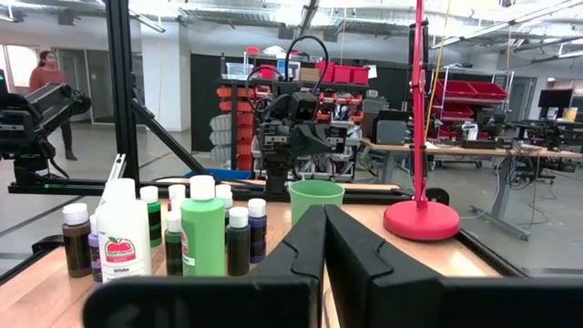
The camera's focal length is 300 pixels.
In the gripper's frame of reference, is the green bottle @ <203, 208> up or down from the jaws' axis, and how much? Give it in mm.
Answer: down: 102 mm
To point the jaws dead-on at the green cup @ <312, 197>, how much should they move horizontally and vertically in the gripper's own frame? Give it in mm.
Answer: right: 18 mm and down: 133 mm
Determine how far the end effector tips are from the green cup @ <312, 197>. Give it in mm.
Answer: 312 mm
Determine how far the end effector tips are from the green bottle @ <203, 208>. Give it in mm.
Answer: 243 mm
